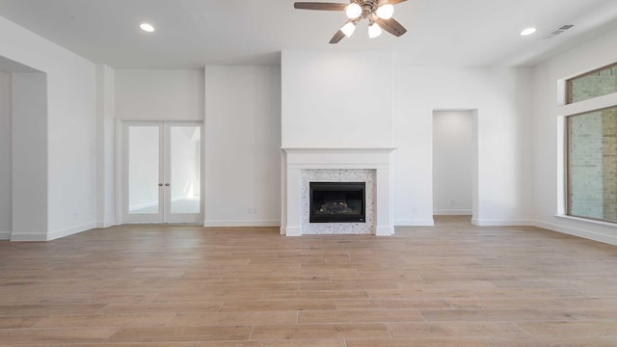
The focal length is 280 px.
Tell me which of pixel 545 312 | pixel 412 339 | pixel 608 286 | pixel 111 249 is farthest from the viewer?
pixel 111 249

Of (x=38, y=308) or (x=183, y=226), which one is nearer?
(x=38, y=308)

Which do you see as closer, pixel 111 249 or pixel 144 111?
pixel 111 249

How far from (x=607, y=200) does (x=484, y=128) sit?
2143mm

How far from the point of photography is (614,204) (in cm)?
423

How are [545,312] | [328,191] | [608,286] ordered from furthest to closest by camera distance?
[328,191], [608,286], [545,312]

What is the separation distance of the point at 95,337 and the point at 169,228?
3.68m

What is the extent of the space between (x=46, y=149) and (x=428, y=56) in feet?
21.8

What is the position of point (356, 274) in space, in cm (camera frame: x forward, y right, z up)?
(289, 50, -106)

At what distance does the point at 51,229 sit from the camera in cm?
447

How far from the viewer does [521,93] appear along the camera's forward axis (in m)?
5.55

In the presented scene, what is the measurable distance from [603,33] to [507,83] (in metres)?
1.48

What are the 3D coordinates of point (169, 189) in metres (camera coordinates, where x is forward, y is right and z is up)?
(5.85, -2.96, -0.34)

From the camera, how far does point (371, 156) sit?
15.6ft

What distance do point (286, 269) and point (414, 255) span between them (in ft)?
5.42

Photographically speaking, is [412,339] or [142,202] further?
[142,202]

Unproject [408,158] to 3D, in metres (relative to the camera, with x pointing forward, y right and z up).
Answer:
(5.50, 1.99, 0.30)

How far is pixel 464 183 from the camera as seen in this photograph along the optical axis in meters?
7.07

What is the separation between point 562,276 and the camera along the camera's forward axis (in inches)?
111

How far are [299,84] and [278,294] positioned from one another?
3.53 m

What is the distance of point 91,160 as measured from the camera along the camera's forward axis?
532cm

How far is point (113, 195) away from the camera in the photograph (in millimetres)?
5711

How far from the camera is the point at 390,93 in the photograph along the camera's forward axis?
483cm
